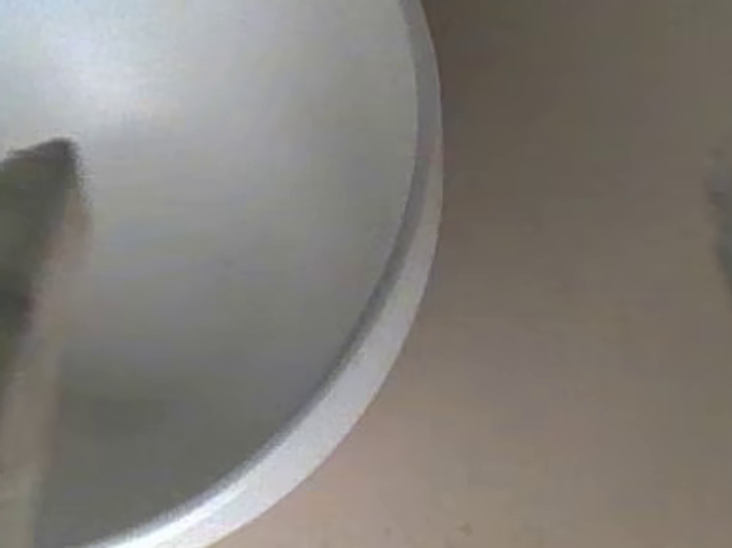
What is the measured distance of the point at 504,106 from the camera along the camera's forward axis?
22.4 centimetres

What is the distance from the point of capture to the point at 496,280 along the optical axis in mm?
212

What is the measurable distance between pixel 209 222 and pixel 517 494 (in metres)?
0.068

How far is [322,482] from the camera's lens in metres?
0.204

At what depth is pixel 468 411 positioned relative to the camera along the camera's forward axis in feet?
0.672

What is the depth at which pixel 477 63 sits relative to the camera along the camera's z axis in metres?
0.228

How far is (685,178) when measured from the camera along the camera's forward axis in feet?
0.700

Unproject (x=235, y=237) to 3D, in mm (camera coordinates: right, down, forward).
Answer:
(-23, -6, 207)

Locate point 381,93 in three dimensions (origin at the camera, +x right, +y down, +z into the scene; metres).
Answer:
(0.002, -0.026, 0.177)

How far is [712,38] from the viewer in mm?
221

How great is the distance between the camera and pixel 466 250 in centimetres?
21.5

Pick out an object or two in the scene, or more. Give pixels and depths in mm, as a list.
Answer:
- dish (156, 102): 204 mm

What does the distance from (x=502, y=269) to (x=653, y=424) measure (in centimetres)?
3.7

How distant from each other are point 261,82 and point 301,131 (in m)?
0.011

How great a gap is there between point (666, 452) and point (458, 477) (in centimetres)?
3.3
